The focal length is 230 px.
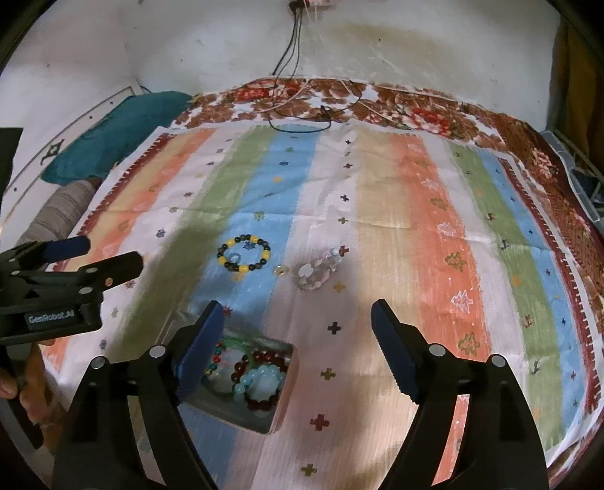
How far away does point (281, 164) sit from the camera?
19.45 inches

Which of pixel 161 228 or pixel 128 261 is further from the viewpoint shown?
pixel 161 228

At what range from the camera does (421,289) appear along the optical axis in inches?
11.36

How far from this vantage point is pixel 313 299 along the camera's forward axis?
291 millimetres

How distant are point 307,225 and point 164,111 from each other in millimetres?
844

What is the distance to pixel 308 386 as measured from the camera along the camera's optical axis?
0.724 feet

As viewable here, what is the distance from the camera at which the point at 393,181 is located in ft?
1.429

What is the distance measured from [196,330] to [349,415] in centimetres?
20.1

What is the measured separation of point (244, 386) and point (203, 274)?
6.89 inches

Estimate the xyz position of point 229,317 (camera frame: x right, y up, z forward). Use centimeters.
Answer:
(-9.3, -9.3, 28.1)

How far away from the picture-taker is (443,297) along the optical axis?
10.91 inches

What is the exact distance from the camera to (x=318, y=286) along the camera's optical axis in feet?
0.987

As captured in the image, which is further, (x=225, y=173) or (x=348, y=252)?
(x=225, y=173)

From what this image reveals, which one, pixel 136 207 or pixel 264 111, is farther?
pixel 264 111

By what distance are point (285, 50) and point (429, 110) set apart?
23.74 inches

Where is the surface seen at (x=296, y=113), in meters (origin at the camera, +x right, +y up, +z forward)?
(-0.017, 0.441, 0.683)

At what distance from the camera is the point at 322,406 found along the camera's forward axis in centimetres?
20.3

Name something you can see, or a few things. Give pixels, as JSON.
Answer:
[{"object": "dark red beaded bracelet", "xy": [264, 358]}, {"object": "pale blue beaded bracelet", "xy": [261, 381]}]
